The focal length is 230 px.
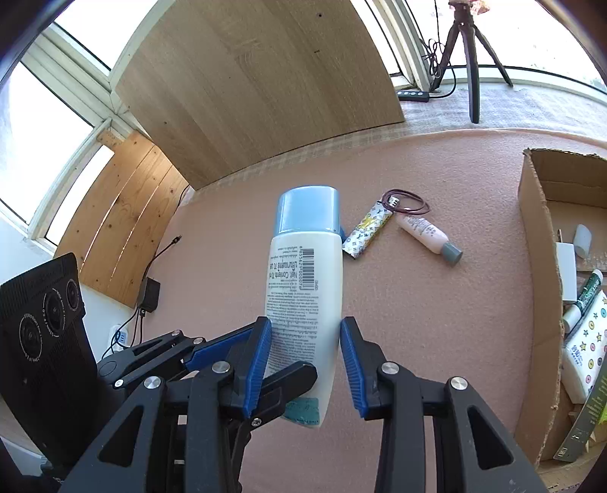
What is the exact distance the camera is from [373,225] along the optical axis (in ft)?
0.756

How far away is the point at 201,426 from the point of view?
0.049 metres

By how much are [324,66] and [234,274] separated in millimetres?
343

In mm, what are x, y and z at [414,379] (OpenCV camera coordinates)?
(38, 40, 67)

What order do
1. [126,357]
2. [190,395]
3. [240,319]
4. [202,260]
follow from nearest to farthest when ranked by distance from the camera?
1. [190,395]
2. [126,357]
3. [240,319]
4. [202,260]

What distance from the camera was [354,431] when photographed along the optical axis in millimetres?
158

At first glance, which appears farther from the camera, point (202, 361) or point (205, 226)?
point (205, 226)

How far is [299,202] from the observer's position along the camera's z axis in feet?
0.431

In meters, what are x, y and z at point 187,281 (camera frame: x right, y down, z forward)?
(-0.216, 0.034, 0.393)

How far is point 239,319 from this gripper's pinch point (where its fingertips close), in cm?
17.8

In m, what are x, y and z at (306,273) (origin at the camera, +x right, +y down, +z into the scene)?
(0.001, 0.005, 0.121)

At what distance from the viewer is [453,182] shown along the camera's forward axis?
209 mm

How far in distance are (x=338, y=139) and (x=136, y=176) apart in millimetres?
560

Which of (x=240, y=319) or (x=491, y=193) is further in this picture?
(x=240, y=319)

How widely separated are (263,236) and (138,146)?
1.830 feet

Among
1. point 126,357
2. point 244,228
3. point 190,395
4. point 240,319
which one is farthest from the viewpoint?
point 244,228

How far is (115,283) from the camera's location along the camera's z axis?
18.12 inches

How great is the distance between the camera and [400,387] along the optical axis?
2.55 inches

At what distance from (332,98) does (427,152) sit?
171mm

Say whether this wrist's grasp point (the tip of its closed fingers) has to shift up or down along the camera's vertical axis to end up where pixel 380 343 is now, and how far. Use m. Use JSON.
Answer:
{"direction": "down", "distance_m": 0.032}

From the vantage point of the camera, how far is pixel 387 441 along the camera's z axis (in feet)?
0.155

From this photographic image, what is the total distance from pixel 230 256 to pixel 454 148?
1.160 feet

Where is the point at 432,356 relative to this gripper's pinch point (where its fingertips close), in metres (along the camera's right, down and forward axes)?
(0.101, 0.038, 0.028)

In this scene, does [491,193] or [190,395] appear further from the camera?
[491,193]

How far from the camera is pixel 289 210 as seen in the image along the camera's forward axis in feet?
0.437

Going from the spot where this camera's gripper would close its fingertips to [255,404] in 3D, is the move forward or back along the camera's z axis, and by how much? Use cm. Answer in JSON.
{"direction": "back", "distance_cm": 5.8}

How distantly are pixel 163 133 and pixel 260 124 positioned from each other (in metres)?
0.280
